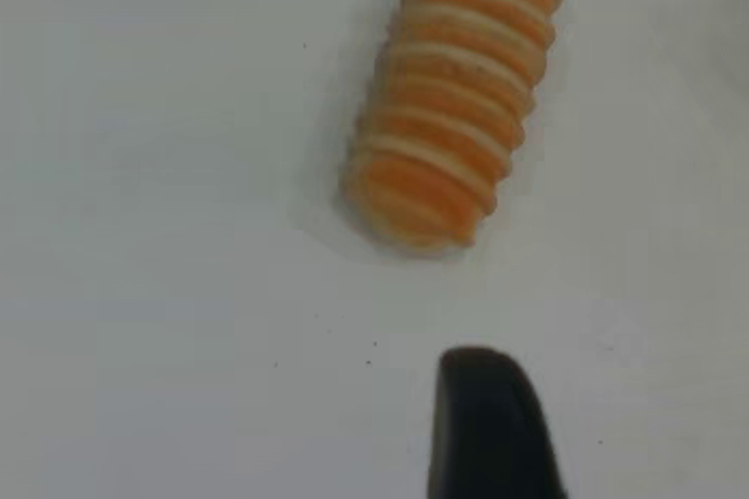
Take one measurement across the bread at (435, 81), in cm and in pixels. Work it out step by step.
Physical size ≈ 6.4 cm
Edge pixels: (374, 61), (530, 113)
Size in pixels = √((530 - 374)² + (113 - 61)²) = 164 px
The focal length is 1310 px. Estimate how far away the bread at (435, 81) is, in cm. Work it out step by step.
Depth = focal length × physical size / size in pixels = 1310 × 6.4 / 164 = 51.1 cm
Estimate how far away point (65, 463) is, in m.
0.471
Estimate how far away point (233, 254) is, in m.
0.509
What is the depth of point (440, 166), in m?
0.489
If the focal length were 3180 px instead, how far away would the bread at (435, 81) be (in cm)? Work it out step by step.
Depth = focal length × physical size / size in pixels = 3180 × 6.4 / 164 = 124.1 cm
